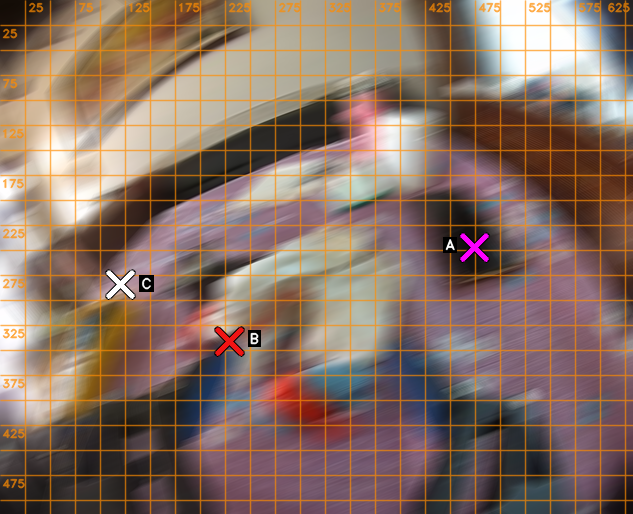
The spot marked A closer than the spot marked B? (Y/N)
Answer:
N
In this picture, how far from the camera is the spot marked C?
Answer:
41.8 cm
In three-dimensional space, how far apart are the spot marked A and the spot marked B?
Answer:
22.5 cm
